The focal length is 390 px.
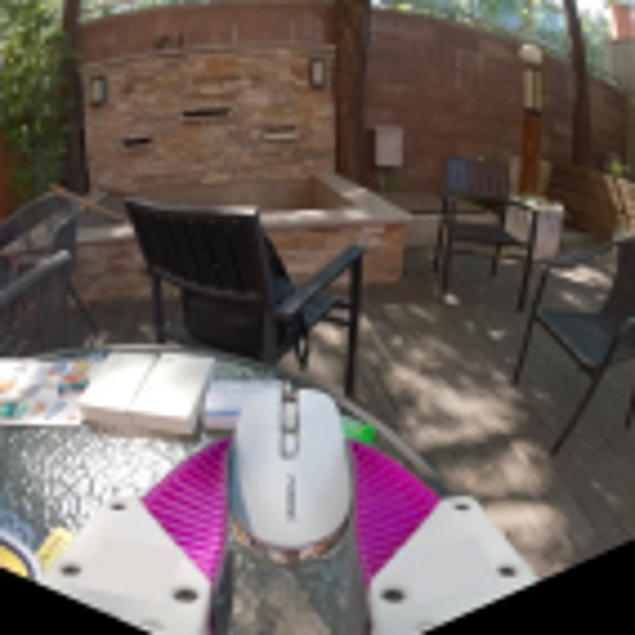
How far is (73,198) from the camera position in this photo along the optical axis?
5.581ft

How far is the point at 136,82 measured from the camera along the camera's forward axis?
3.060 m

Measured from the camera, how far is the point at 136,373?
0.465 metres

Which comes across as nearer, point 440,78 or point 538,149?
point 538,149

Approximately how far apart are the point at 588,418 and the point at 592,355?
48.8 centimetres

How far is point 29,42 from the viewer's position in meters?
1.934

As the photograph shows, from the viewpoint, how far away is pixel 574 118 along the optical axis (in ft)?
13.327

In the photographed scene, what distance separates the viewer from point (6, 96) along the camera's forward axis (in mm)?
2095

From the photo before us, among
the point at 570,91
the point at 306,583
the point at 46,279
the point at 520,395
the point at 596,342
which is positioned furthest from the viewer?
the point at 570,91

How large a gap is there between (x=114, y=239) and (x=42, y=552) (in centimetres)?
214.1

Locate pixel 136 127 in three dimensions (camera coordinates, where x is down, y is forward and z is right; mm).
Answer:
(-1901, 3284, -1791)

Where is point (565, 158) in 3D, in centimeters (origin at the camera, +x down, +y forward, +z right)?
(-229.4, 462.0, 379.4)

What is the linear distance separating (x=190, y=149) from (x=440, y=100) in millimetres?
2969

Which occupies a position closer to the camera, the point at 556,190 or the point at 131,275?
the point at 131,275

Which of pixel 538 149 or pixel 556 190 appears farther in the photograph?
pixel 556 190

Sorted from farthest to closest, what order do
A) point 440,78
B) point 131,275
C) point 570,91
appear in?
point 570,91
point 440,78
point 131,275

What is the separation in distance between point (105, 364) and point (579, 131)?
19.653ft

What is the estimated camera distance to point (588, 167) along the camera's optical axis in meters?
4.109

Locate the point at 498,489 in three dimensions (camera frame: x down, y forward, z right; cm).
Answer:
(59.7, 115.1, 63.4)

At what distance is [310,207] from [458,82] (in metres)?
2.524

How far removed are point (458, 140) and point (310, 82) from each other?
2.013 metres

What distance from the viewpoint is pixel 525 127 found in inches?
126.61

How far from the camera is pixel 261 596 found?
0.840 ft
